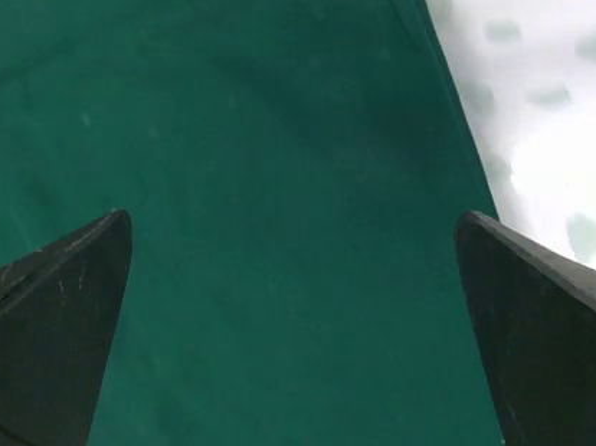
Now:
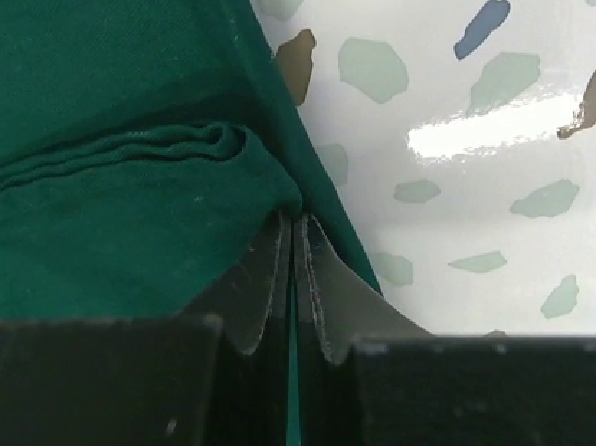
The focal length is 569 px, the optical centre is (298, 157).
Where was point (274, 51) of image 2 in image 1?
out of view
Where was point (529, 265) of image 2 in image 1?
[587, 99]
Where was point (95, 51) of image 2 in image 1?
out of view
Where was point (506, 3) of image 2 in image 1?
out of view
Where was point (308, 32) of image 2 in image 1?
out of view
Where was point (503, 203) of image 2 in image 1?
[569, 43]
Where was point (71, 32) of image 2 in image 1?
out of view
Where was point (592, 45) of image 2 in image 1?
out of view
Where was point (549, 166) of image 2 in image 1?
out of view
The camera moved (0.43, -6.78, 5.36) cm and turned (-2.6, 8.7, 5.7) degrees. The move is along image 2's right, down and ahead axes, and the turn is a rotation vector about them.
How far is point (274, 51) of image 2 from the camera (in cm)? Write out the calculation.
Match in image 1: out of view, so can't triangulate
Depth by eye ≈ 13.7 cm
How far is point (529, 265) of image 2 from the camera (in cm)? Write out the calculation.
Match in image 1: (587, 99)
Lens distortion: small
Without the rotation = (587, 99) rotated by (2.6, -8.7, -5.7) degrees = (479, 54)
Shift in y = 54 − 265 = -211 px
Pixels from centre = 54 − 157 = -103 px
Depth = (focal length × move down − pixels from centre × move ahead) / shift = (569 × (-6.78) − (-103) × 5.36) / (-211) = (-3857.82 − (-552.08)) / (-211) = -3305.74 / (-211) = 15.7 cm
